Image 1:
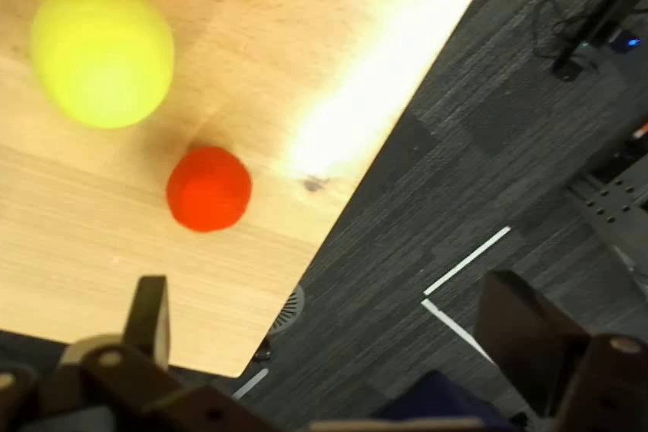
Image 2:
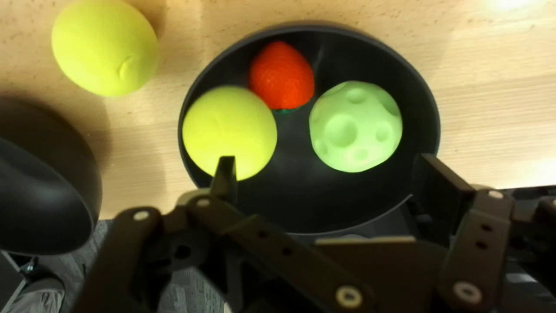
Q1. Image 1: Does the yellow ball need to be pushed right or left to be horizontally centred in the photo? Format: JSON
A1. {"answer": "right"}

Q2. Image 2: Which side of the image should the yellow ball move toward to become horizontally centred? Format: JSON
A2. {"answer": "right"}

